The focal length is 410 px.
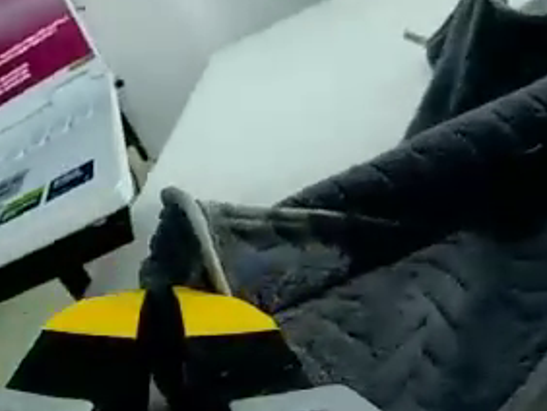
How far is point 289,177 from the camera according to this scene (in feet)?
1.066

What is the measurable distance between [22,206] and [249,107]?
0.423m

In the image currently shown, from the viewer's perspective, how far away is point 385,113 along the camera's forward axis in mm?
337

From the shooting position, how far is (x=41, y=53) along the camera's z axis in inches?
10.71

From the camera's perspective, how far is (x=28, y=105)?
279 mm

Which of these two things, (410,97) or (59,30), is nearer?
(59,30)

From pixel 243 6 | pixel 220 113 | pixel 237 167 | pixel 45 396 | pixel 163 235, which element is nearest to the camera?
pixel 45 396

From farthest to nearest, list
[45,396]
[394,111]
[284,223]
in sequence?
1. [394,111]
2. [284,223]
3. [45,396]

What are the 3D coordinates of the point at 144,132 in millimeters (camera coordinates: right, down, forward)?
(-872, -488, 2659)

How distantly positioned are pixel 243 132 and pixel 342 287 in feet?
1.030

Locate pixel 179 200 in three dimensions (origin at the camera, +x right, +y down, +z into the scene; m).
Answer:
(-0.033, -0.002, 0.144)

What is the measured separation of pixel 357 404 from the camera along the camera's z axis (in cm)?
7.1

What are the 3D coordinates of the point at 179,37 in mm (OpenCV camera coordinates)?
(-576, -1061, 2403)

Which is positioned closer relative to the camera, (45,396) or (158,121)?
(45,396)

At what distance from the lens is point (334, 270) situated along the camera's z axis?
166 millimetres

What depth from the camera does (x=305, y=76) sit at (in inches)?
20.40

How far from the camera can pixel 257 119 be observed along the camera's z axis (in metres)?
0.471

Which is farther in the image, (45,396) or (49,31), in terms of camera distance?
(49,31)

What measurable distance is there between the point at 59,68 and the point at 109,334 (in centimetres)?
27.3

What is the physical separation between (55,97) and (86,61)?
40 millimetres

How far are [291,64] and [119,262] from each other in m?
0.408

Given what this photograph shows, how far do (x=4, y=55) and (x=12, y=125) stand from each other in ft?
0.195

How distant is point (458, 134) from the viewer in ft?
0.542
